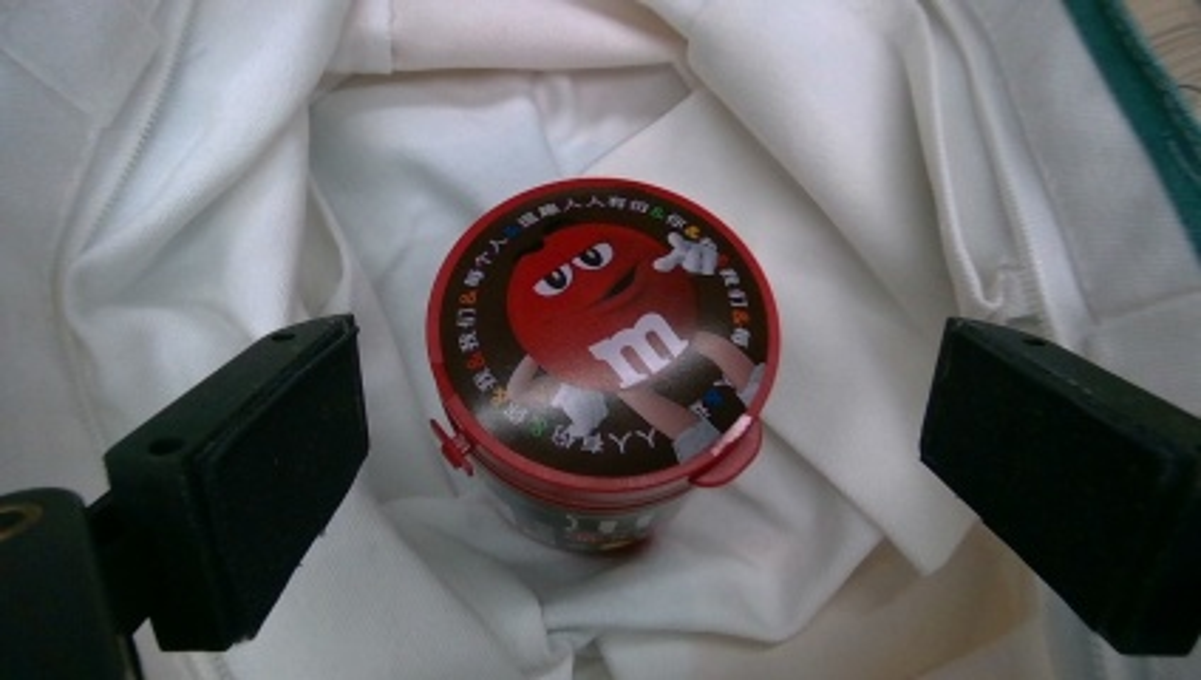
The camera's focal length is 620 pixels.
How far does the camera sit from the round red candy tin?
Maybe 124 mm.
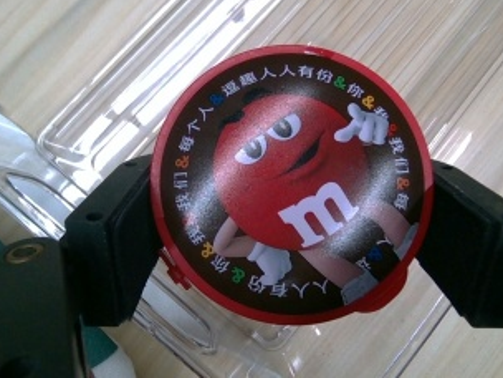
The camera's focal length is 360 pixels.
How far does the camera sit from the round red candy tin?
Maybe 86 mm.
